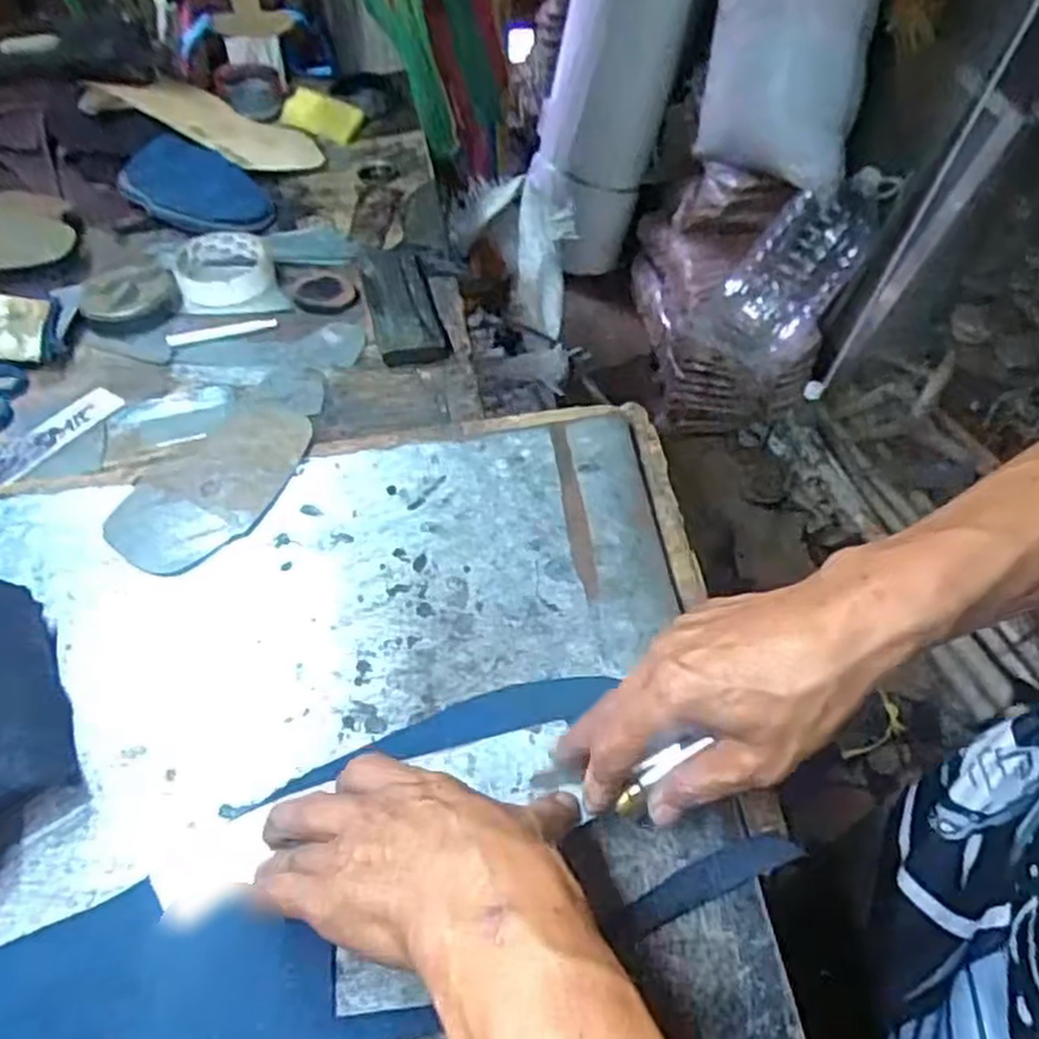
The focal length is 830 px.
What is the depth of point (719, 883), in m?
0.383
